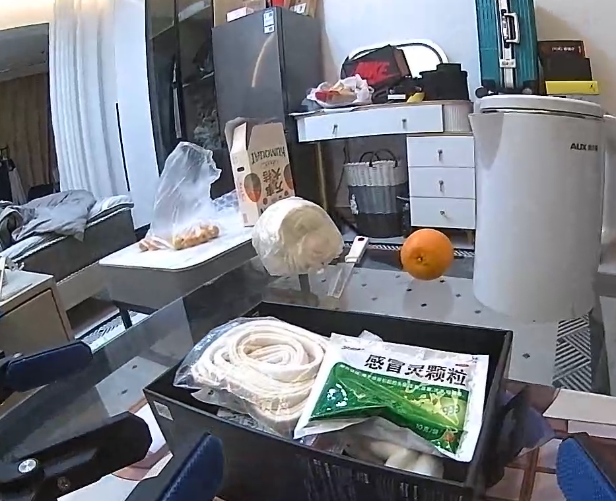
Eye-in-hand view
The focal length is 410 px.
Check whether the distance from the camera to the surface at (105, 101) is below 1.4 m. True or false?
False
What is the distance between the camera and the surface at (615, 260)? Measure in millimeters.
1577 mm
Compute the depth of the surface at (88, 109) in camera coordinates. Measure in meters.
3.138 m
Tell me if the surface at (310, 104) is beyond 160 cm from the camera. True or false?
True
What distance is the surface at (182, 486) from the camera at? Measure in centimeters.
8.0 cm
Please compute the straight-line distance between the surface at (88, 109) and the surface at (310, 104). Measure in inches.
88.5 in
